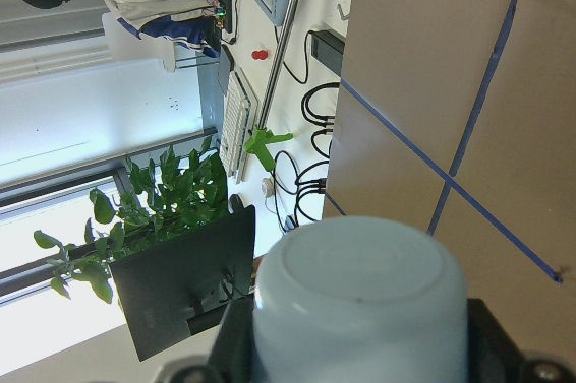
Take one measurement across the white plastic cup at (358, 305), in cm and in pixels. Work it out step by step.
Actual span ≈ 5.5 cm
Endpoints: (255, 305), (465, 305)
Span in pixels = 465 - 255 = 210 px
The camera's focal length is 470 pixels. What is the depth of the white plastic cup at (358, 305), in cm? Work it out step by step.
Depth = focal length × actual span / span in pixels = 470 × 5.5 / 210 = 12.3 cm
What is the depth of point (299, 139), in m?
1.057
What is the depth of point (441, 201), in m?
0.590
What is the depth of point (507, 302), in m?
0.541
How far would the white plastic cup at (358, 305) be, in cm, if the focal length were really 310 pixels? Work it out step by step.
Depth = focal length × actual span / span in pixels = 310 × 5.5 / 210 = 8.1 cm
